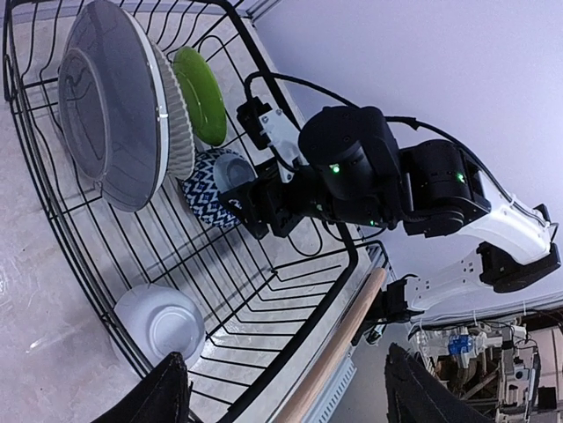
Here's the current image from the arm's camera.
Q: Is distance camera to the spot at pixel [486, 194] smaller than 110 millimetres? Reply YES or NO.
A: NO.
Q: Which is farther from the spot the photo was taken from, the spot at pixel [244, 398] or the spot at pixel [168, 196]?
A: The spot at pixel [168, 196].
Q: How long would a straight line from the spot at pixel [486, 194] to the spot at pixel [57, 259] be?
A: Roughly 444 millimetres.
Q: Find the depth of the spot at pixel [404, 104].
A: Roughly 649 millimetres.
Q: Of the spot at pixel [57, 259] and the spot at pixel [480, 14], which has the smaller depth?
A: The spot at pixel [57, 259].
Q: The spot at pixel [127, 93] closer than 100 millimetres to the lens? Reply YES or NO.
A: NO.
